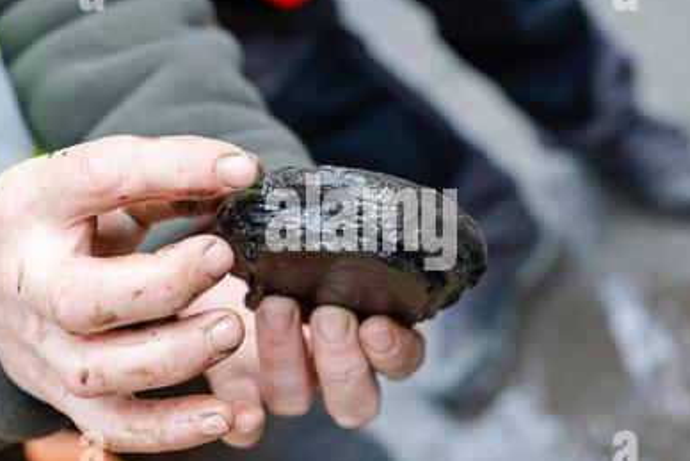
The estimated depth of the dark shoe seen at 488,321 from the camera is 1.65 m.
